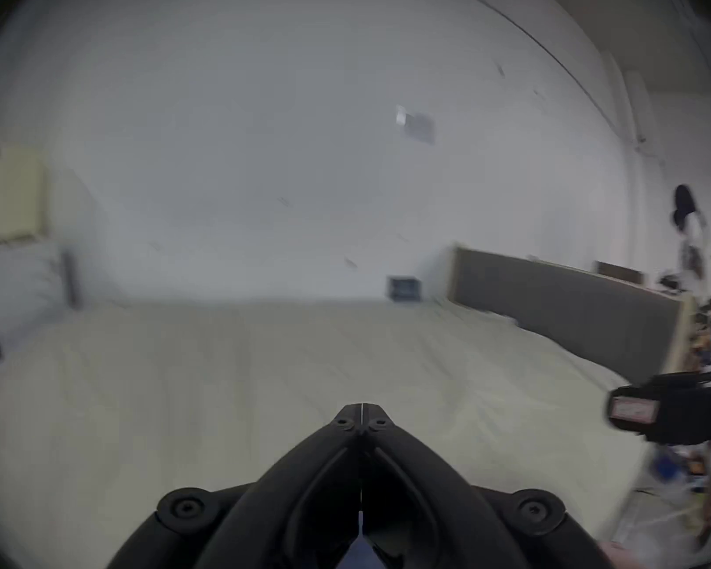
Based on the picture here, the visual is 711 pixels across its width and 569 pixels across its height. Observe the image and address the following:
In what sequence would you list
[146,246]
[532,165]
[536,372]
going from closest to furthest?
[536,372], [146,246], [532,165]

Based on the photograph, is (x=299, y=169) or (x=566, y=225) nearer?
(x=299, y=169)

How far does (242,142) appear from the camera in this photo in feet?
3.259

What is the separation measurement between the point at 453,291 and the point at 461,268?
0.144 m

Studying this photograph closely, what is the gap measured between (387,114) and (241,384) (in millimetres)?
1390

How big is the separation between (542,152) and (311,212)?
1955 mm

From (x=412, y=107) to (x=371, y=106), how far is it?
25.2 centimetres

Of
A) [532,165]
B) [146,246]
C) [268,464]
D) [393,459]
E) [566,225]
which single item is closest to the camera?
[393,459]

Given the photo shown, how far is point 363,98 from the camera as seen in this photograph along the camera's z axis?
1101 millimetres

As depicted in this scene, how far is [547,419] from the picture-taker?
40.0 centimetres

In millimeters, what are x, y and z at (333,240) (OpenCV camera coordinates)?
(-106, -217, 1212)

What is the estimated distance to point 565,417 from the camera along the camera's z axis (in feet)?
1.277

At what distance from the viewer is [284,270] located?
116.6 cm

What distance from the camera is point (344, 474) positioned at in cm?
6.9

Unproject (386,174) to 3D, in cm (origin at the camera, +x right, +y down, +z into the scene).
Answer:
(15.9, -57.3, 122.4)

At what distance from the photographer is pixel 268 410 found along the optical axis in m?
0.435

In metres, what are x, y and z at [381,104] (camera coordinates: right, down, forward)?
(0.138, -0.980, 1.134)

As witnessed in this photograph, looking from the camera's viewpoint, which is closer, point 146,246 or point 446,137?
point 146,246

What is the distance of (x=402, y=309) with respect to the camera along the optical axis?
3.964 ft

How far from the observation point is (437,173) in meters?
1.300

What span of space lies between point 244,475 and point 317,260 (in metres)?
1.013

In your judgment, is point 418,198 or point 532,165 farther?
point 532,165

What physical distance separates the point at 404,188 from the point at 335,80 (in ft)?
2.323
